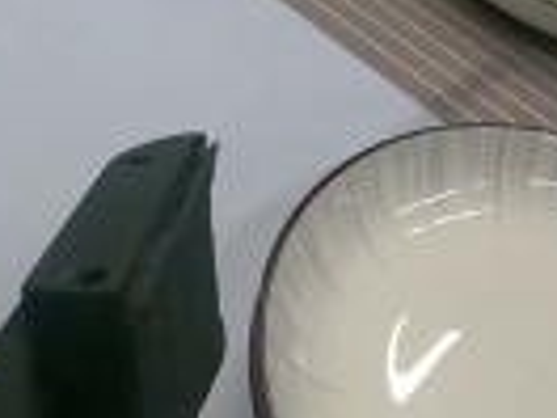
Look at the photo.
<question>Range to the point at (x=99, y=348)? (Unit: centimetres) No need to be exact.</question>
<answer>8 centimetres</answer>
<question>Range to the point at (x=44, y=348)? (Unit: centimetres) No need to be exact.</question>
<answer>8 centimetres</answer>
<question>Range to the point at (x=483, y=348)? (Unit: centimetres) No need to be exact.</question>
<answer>26 centimetres</answer>
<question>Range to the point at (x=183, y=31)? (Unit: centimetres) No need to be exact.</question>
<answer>34 centimetres</answer>
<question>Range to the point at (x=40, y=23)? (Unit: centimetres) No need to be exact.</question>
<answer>33 centimetres</answer>
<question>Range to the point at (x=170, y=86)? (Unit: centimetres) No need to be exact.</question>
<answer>32 centimetres</answer>
